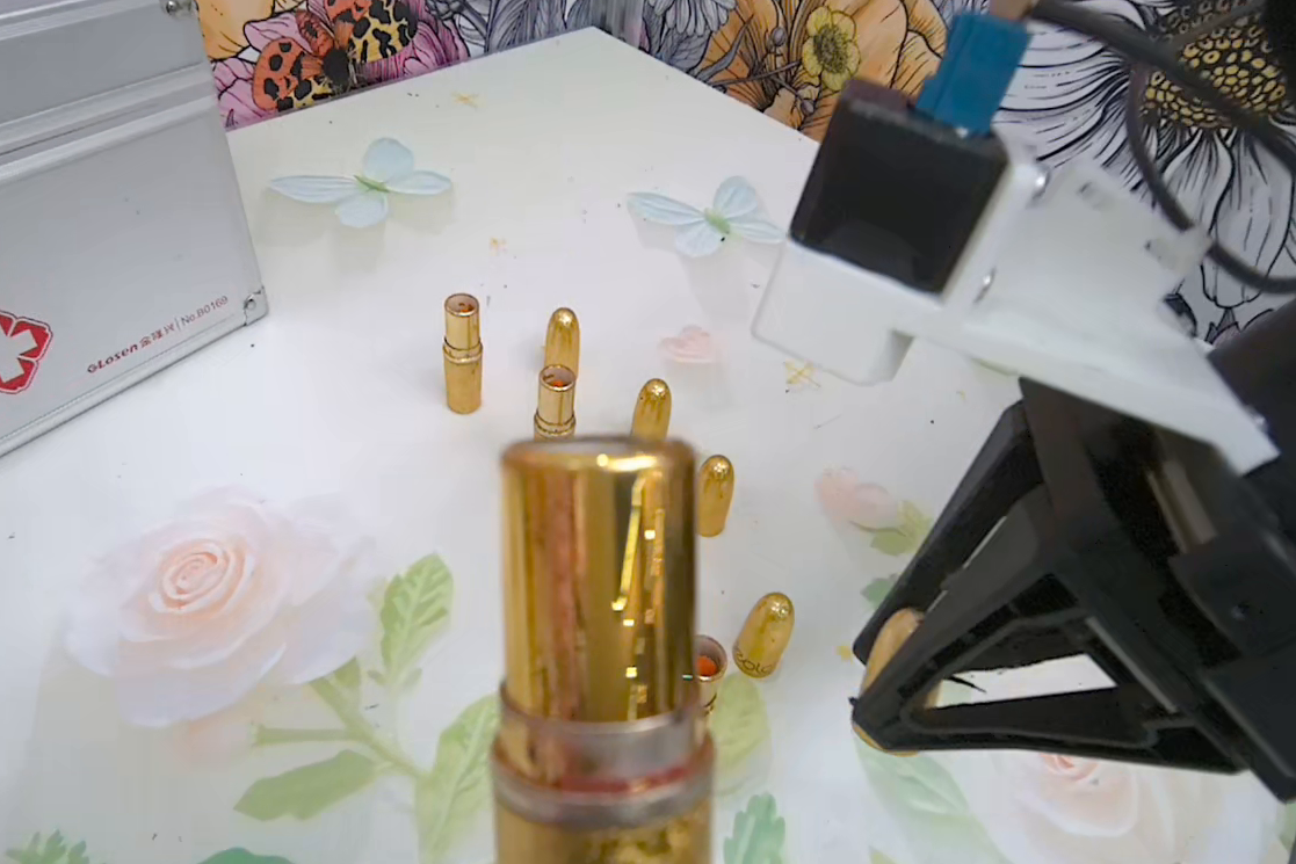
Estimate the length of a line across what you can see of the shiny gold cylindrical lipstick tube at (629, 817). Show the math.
Physical size ≈ 1.7 cm
Opposite edges: (497, 817), (710, 817)
Apparent size = 710 - 497 = 213 px
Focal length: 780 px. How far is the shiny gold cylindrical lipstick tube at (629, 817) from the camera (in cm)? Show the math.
Distance from the camera = focal length × physical size / apparent size = 780 × 1.7 / 213 = 6.2 cm
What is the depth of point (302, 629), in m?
0.33
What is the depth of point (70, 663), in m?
0.30
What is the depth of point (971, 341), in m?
0.14
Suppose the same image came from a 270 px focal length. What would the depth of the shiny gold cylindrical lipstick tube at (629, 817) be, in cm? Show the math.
Distance from the camera = focal length × physical size / apparent size = 270 × 1.7 / 213 = 2.2 cm
